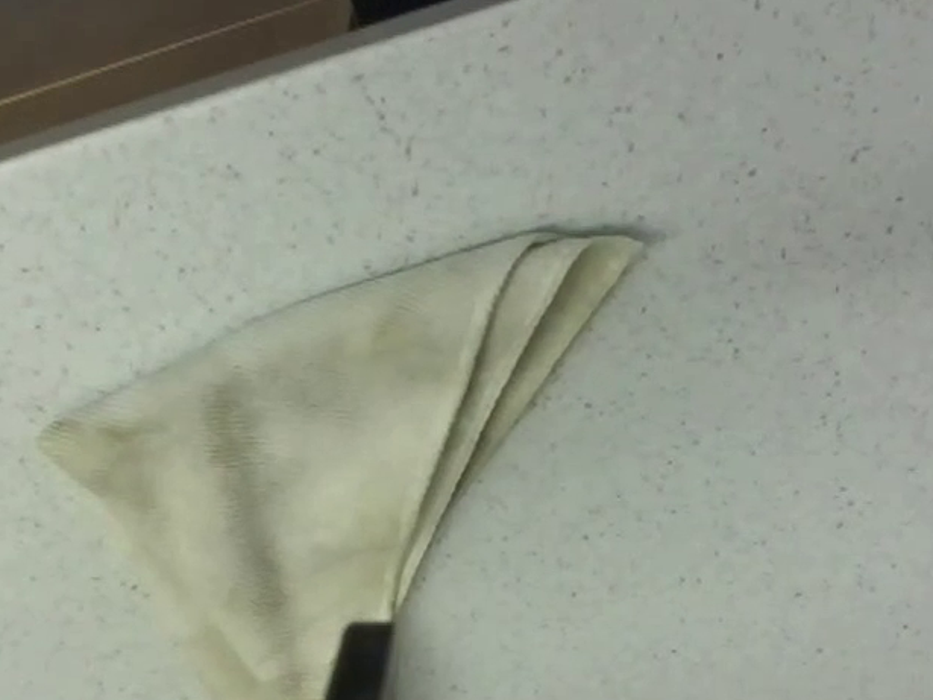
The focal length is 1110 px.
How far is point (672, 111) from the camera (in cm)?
33.8
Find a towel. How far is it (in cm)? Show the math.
Location: (279, 457)
Endpoints: (149, 595), (626, 268)
Apparent size = √((626 − 149)² + (595 − 268)²) = 578 px
Real size ≈ 21.8 cm
Distance from the camera = focal length × real size ÷ apparent size = 1110 × 21.8 ÷ 578 = 41.9 cm
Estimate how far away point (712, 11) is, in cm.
32.3
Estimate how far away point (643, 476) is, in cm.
41.1
